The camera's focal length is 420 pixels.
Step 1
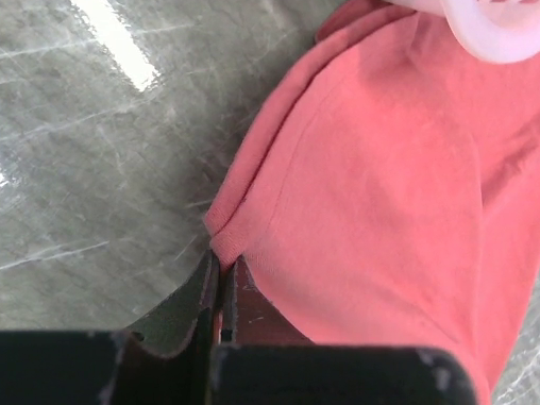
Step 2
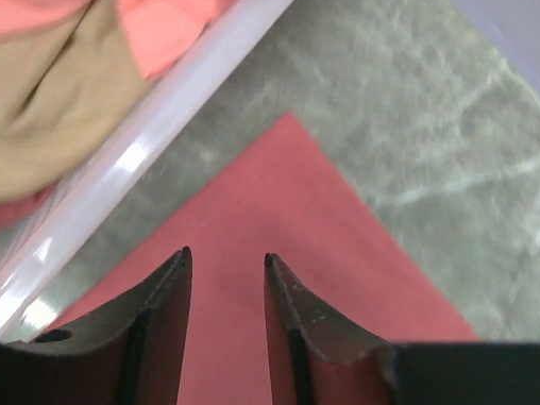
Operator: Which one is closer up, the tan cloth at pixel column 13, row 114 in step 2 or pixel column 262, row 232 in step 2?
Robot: tan cloth at pixel column 13, row 114 in step 2
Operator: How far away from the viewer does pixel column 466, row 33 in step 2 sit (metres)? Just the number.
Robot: 0.287
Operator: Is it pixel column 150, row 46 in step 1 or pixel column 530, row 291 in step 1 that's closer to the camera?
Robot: pixel column 150, row 46 in step 1
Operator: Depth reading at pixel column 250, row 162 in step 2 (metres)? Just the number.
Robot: 0.252
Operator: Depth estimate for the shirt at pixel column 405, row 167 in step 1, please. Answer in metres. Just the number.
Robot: 0.289
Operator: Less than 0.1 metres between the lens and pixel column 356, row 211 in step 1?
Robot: nope
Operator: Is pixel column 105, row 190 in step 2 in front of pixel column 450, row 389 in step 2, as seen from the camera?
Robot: nope
